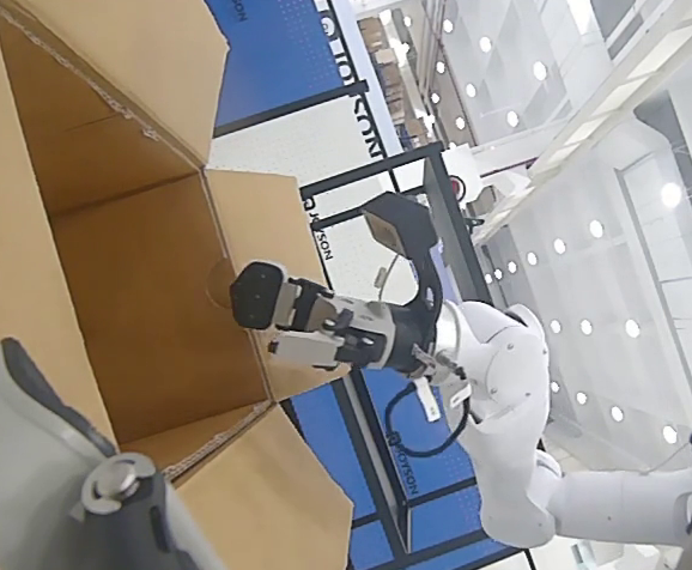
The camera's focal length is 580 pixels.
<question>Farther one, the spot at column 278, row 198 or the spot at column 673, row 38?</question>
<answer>The spot at column 673, row 38</answer>
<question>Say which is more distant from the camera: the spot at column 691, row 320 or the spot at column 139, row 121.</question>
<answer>The spot at column 691, row 320</answer>
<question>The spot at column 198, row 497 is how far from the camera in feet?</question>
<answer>0.9 feet</answer>
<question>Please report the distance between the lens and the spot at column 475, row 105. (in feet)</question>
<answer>24.3 feet</answer>
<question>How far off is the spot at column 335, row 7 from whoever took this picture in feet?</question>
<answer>11.0 feet</answer>
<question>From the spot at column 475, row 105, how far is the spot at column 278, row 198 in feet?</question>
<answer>24.0 feet</answer>
